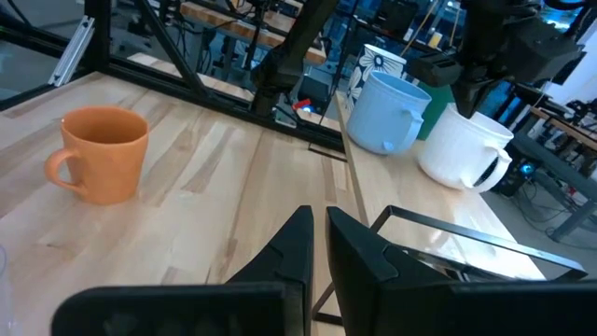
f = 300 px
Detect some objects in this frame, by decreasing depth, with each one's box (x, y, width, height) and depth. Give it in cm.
- black metal rack: [0, 0, 344, 152], 62.3 cm
- white patterned mug: [346, 44, 61, 69], 45.9 cm
- light blue mug: [347, 72, 85, 83], 37.1 cm
- orange mug: [45, 106, 103, 98], 31.6 cm
- black metal rack: [312, 205, 276, 121], 28.1 cm

